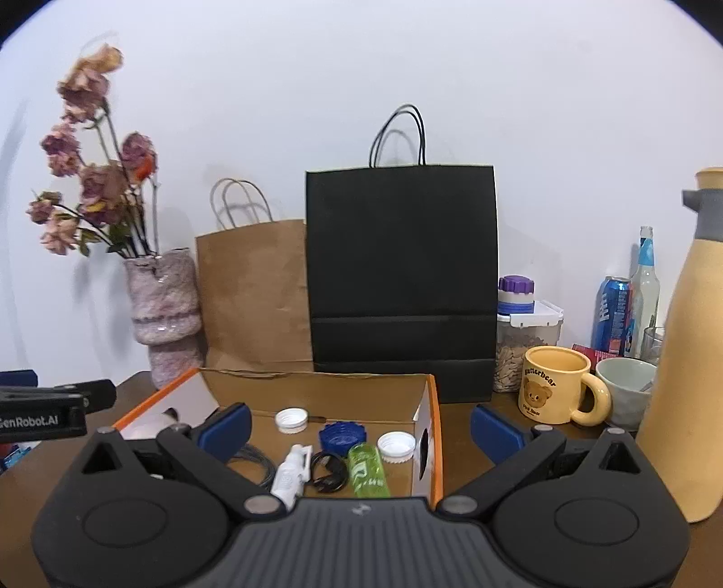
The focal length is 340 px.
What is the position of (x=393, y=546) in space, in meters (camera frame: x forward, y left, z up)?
(0.045, -0.005, -0.035)

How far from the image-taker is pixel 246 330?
51.0 cm

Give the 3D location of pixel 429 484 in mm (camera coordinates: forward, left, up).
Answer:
(226, -49, -117)

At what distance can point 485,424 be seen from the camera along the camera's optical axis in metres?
0.118

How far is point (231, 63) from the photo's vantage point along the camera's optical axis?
1.469ft

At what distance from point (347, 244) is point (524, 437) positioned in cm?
37.0

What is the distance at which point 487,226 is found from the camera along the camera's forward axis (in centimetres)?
39.5

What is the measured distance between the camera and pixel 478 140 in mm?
465

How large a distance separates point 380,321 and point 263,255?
0.676 ft

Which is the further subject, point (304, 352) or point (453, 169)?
point (304, 352)

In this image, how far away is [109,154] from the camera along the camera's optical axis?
20.04 inches

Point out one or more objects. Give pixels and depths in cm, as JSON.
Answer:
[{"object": "green bottle", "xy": [368, 471], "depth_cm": 28.5}, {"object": "cardboard box", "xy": [316, 389], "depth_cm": 42.0}]

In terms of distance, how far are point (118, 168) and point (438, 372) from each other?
54.3cm

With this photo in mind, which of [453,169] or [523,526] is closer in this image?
[523,526]

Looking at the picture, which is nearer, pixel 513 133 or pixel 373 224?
pixel 373 224

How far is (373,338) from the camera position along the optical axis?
451 millimetres

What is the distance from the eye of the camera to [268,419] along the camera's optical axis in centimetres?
43.4

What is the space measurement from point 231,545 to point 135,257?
0.541 m
